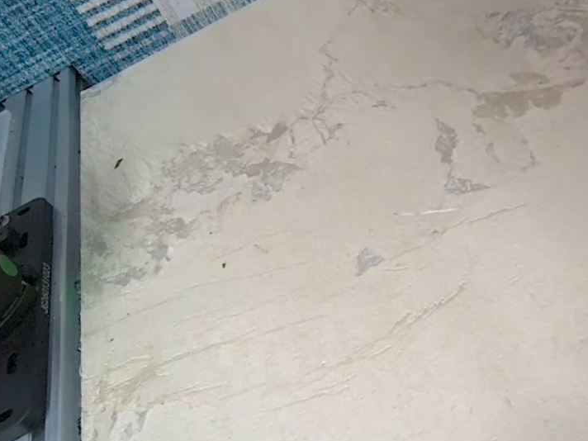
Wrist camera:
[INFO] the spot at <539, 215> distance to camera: 285 mm
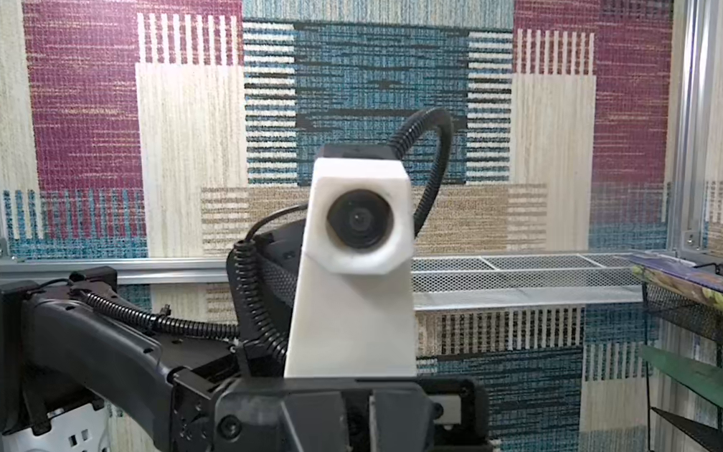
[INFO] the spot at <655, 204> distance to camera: 783 mm
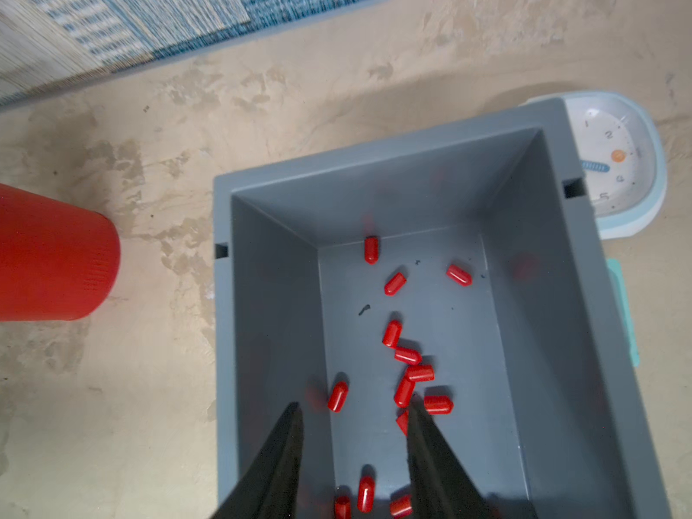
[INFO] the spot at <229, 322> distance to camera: 134 mm
